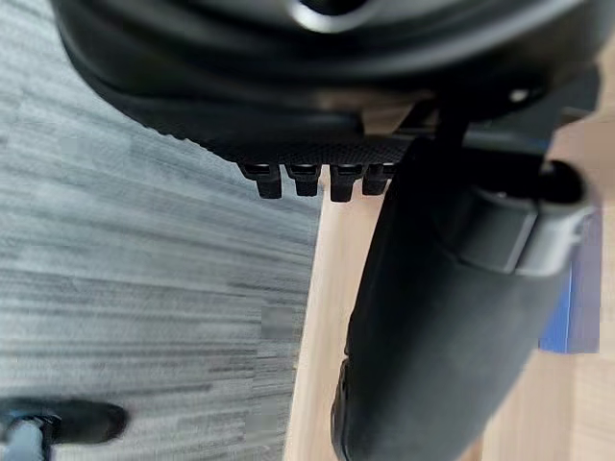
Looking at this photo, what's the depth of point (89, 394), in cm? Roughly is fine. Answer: 48 cm.
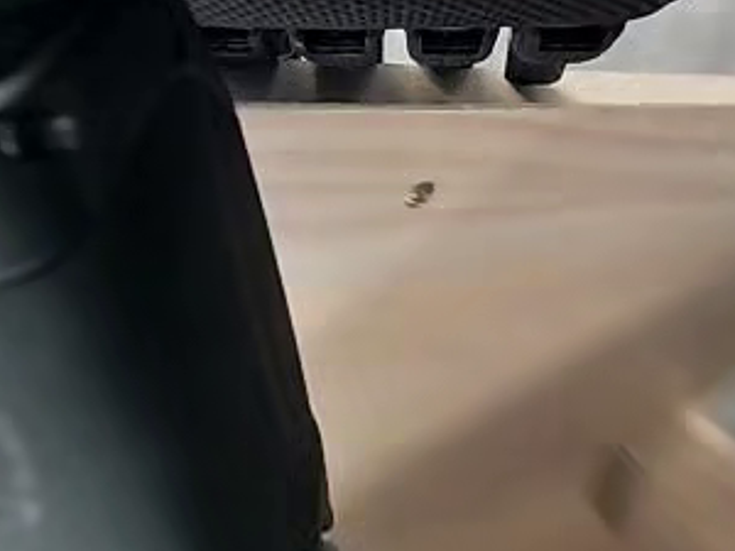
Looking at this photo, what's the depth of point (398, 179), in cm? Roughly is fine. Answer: 14 cm.
